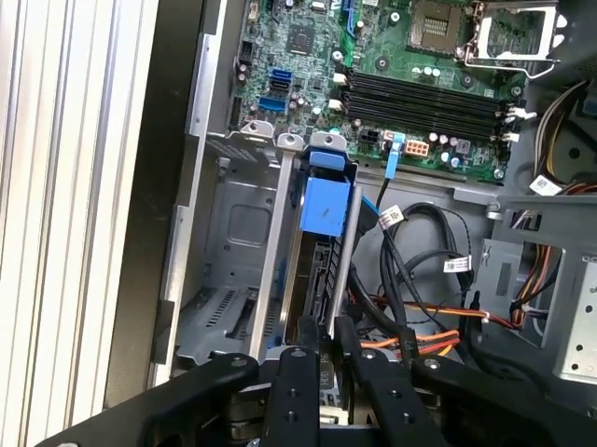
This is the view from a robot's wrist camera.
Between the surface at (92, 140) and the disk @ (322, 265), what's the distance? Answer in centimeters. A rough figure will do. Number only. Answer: 26
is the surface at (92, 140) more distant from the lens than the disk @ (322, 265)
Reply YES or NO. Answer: YES.
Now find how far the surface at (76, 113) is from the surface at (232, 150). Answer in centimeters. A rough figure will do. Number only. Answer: 18
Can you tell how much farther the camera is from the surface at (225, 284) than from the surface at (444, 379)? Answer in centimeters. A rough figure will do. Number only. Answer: 23
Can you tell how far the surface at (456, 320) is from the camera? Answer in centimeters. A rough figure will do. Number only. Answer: 34
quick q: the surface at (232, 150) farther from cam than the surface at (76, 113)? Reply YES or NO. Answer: NO.
